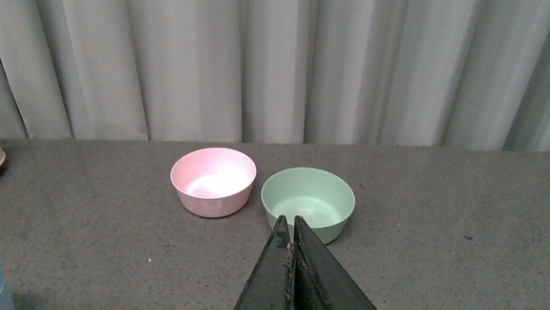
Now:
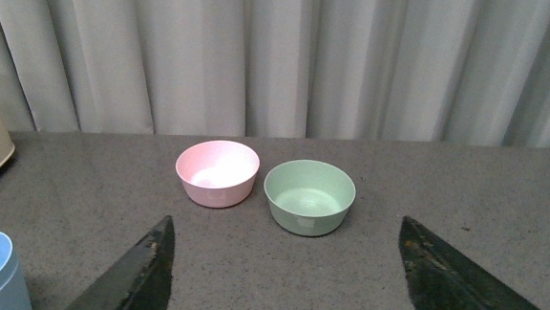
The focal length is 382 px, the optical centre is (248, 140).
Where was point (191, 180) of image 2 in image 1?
[186, 189]
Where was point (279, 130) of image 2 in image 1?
[276, 135]
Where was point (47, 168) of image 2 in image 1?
[38, 177]
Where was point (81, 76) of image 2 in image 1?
[73, 81]
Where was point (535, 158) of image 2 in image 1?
[536, 162]
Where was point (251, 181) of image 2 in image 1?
[248, 190]
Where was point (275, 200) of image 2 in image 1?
[272, 210]
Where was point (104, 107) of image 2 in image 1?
[97, 113]
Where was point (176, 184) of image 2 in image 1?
[171, 192]
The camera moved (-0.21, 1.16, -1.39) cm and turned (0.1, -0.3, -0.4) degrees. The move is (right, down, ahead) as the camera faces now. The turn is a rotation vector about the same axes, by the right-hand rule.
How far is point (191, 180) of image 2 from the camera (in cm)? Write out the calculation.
Match in image 1: (186, 189)
Lens distortion: small
Without the rotation = (186, 189) rotated by (-0.1, 0.3, 0.4) degrees = (188, 189)
Disparity in y = 189 - 180 = 9 px, too small to triangulate
Depth ≈ 57.4 cm
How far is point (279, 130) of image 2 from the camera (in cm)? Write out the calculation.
Match in image 1: (276, 135)
Lens distortion: small
Without the rotation = (276, 135) rotated by (-0.1, 0.3, 0.4) degrees = (278, 136)
Disparity in y = 136 - 130 = 6 px, too small to triangulate
Depth ≈ 71.4 cm
